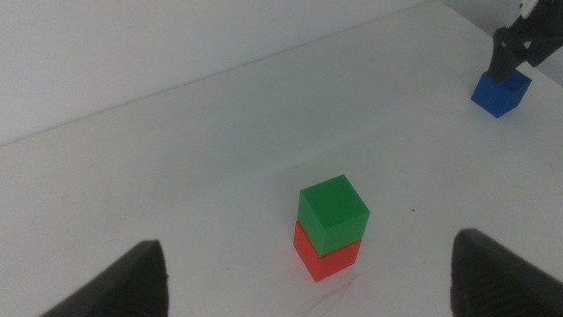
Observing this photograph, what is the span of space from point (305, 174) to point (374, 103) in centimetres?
17.9

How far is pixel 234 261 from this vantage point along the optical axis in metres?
0.53

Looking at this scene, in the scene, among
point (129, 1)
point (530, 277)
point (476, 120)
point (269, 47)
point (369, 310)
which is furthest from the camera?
point (269, 47)

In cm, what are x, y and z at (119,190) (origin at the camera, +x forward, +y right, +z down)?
(59.4, -20.1, 3.9)

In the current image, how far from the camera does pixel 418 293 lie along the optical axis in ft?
1.65

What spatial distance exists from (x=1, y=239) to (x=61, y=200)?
74 mm

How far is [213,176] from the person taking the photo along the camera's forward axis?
614 millimetres

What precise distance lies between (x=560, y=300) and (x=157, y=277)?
0.08m

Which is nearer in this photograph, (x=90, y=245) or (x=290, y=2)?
(x=90, y=245)

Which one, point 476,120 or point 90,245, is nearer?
point 90,245

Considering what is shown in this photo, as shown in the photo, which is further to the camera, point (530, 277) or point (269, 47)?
point (269, 47)

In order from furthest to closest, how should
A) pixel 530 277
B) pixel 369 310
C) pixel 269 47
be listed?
pixel 269 47 → pixel 369 310 → pixel 530 277

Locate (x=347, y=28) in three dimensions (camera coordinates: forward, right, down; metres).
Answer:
(0.826, 0.117, -0.231)

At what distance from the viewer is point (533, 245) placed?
1.785 ft

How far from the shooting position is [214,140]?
65.7 centimetres

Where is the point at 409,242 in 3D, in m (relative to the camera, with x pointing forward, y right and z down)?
(0.547, 0.149, 0.099)

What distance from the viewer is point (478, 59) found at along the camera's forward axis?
78.2cm

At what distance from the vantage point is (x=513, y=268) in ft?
0.30

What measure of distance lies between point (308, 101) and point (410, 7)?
33.4 cm

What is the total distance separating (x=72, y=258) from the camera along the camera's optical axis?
1.732 ft

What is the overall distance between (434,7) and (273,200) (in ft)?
1.80

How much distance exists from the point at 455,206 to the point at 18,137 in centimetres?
57.5

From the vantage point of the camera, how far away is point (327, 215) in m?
0.44
